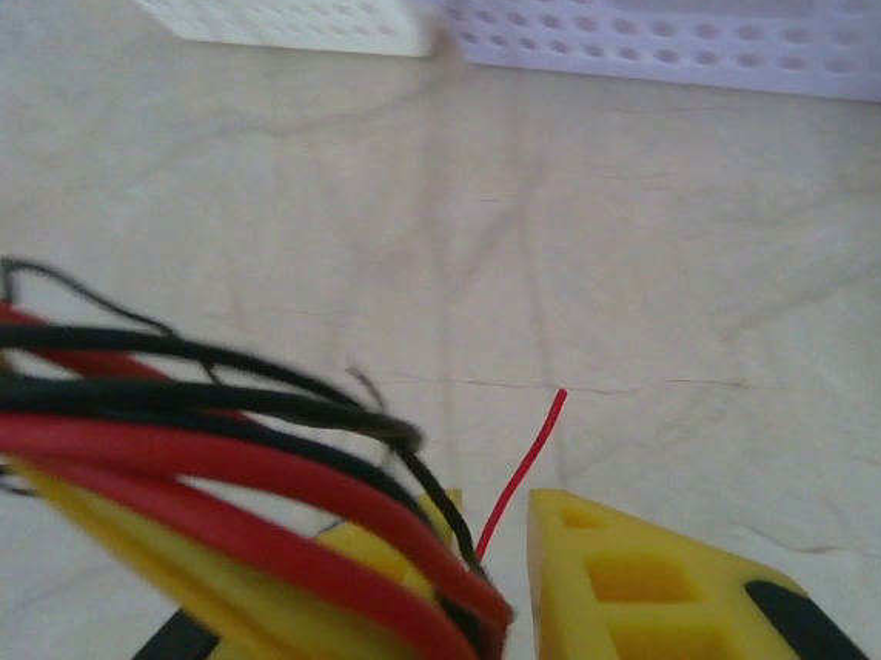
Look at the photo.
(1) Which direction, right or left, would you tug the lilac basket at column 843, row 10 to get it nearer the middle of the image? Answer in JSON.
Solution: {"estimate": "left"}
(2) If this photo were rotated a quarter turn clockwise, which part would the lilac basket at column 843, row 10 end up in, top or bottom? Answer in JSON.
Solution: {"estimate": "bottom"}
